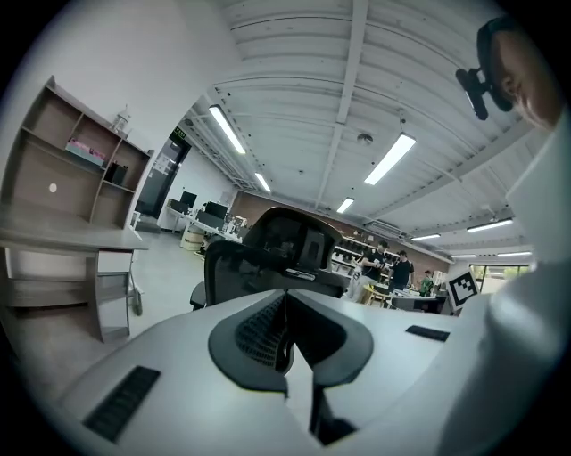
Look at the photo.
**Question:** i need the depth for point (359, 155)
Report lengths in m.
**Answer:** 2.11 m

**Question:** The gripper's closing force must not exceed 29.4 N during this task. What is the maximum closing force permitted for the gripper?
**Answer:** The maximum permitted closing force is 29.4 N.

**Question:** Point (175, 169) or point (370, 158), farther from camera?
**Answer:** point (175, 169)

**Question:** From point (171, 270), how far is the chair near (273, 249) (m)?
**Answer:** 2.30 m

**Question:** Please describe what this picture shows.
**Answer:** A wide-angle view from behind a dark two-fingered gripper shows a workshop-like office with a black chair, a wooden desk with shelves, people in the background and long ceiling lights.

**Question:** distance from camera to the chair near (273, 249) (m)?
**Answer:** 0.41 m

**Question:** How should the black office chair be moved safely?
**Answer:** Push it slowly by the backrest

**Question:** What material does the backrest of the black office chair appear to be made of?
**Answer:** Mesh with a plastic frame

